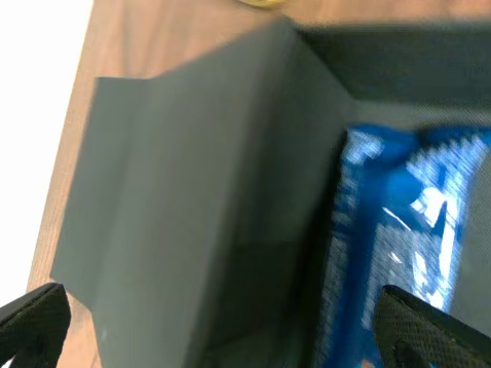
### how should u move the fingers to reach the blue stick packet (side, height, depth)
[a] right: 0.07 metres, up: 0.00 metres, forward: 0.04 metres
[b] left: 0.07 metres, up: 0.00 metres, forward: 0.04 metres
[a]

